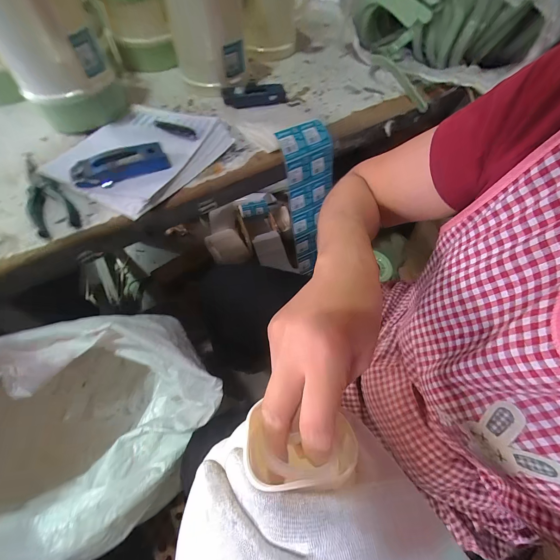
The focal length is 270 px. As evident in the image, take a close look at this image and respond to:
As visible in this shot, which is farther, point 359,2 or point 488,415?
point 359,2

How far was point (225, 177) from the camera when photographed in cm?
45.4

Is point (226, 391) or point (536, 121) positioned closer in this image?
point (536, 121)

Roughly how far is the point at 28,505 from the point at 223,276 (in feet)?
2.75

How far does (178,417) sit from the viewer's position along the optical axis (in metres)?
0.43

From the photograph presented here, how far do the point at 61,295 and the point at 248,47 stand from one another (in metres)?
0.86

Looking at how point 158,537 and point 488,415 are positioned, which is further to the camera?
point 158,537

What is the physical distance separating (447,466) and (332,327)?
29.7cm

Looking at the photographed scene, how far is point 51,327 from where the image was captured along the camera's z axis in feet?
1.35

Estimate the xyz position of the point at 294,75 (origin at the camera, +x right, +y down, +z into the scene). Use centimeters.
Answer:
(3.4, -50.0, 65.9)

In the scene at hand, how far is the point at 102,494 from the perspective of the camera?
1.116 ft

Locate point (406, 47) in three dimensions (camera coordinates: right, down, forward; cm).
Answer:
(31.3, -57.4, 66.8)

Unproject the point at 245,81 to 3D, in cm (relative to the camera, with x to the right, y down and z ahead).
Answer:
(-7.7, -43.6, 59.4)

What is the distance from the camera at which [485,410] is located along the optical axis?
8.58 inches

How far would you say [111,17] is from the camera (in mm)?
577

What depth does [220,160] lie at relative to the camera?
47.1cm

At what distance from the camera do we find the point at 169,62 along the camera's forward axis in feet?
2.11

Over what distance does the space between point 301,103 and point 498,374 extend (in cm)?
60.6

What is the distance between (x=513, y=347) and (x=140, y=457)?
46.9 cm

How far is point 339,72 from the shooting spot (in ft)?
2.17

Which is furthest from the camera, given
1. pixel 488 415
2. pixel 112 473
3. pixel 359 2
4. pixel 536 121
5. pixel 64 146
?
pixel 359 2

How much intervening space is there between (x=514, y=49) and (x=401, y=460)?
883 mm

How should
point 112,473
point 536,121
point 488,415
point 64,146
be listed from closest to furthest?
point 536,121
point 488,415
point 112,473
point 64,146
